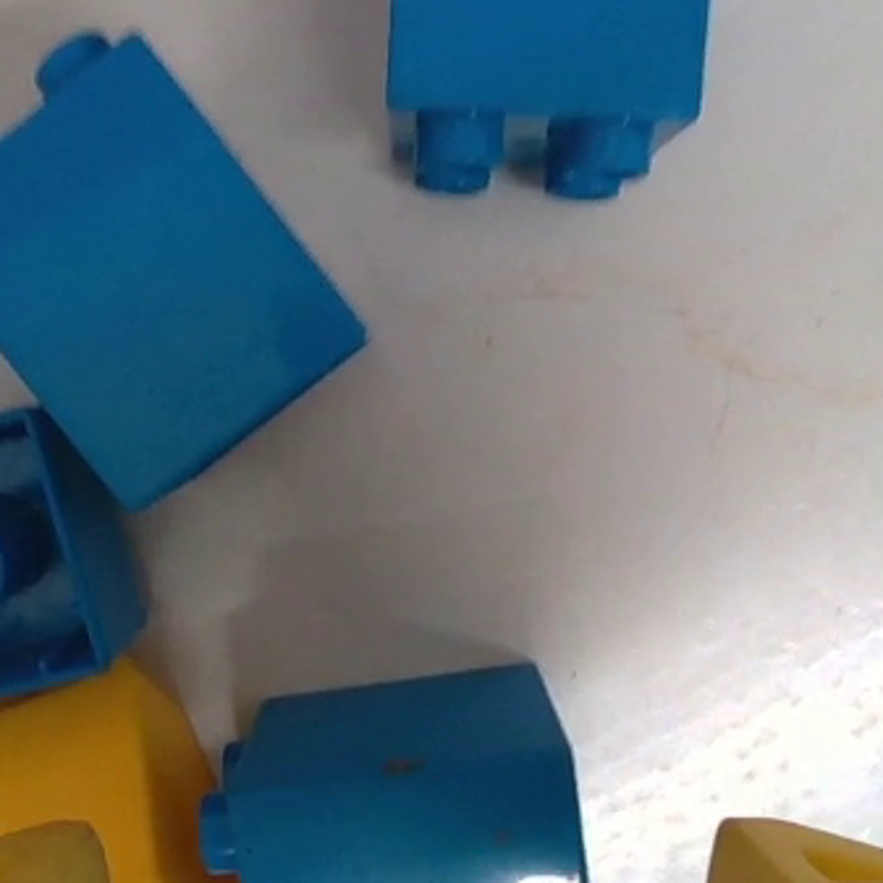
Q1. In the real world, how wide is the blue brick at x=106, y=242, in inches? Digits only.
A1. 1.2

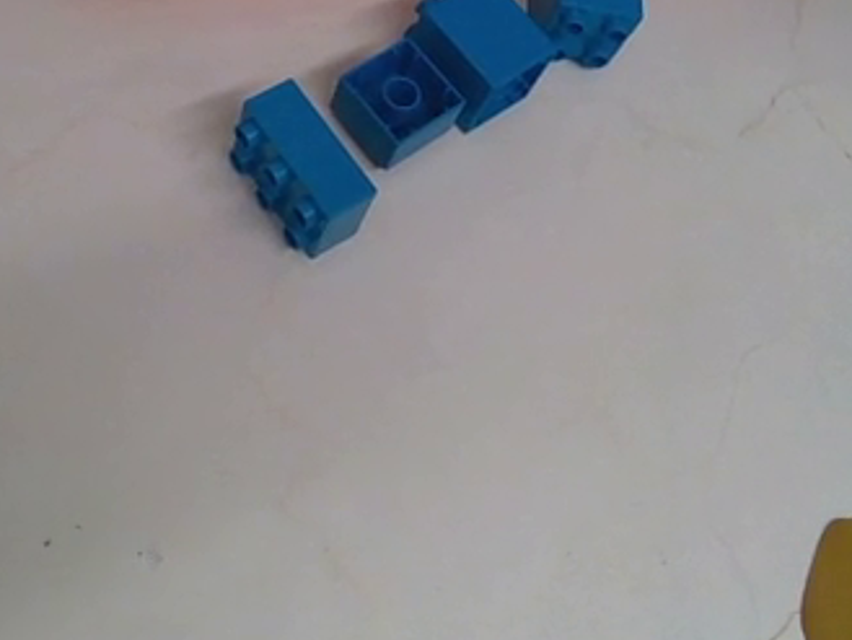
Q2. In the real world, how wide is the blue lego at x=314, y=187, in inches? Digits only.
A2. 1.3

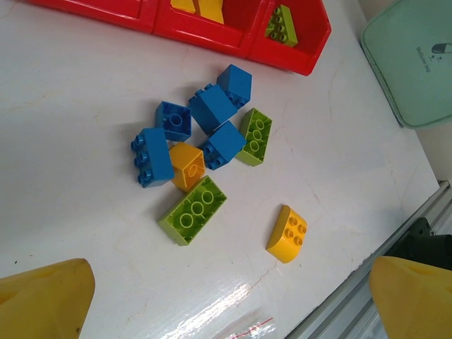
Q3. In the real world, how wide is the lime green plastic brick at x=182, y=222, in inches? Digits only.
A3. 1.2

